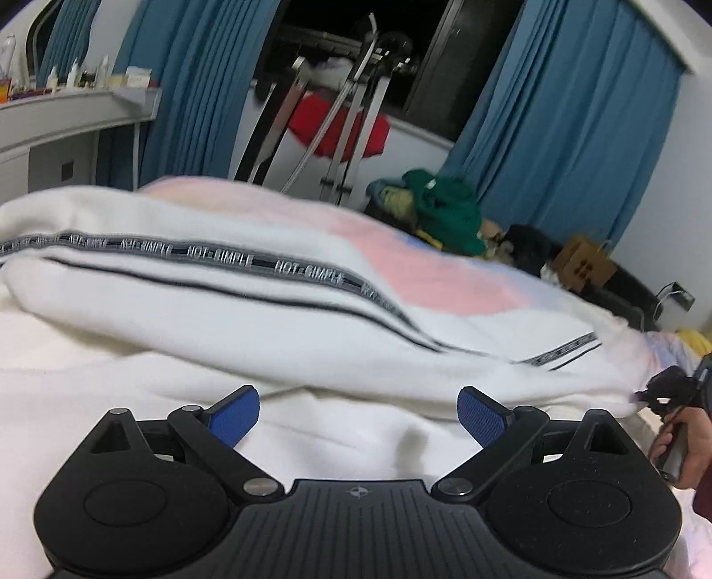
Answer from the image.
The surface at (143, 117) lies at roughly 44 in from the camera.
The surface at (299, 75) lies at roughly 31 in from the camera.
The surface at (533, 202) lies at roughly 64 in from the camera.
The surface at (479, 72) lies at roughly 57 in from the camera.
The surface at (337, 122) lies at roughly 44 in from the camera.
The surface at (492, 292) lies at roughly 19 in from the camera.
